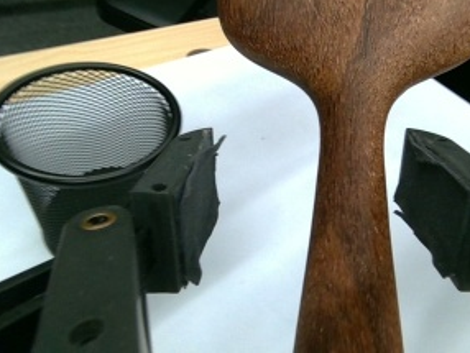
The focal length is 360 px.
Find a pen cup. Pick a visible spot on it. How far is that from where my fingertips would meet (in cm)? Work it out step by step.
Where the fingertips would meet: at (317, 162), depth ≈ 11.2 cm
Pen cup: at (81, 119), depth ≈ 21.7 cm
Ahead = object depth - fingertip depth = 21.7 - 11.2 = 10.5 cm
Right of the fingertips ≈ -13.5 cm
Down from the fingertips ≈ -2.5 cm
Straight-line distance = √(ahead² + right² + down²) = √(10.5² + (-13.5)² + (-2.5)²) = 17.3 cm
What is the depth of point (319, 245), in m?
0.090
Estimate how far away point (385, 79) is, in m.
0.098
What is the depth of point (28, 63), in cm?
36.2
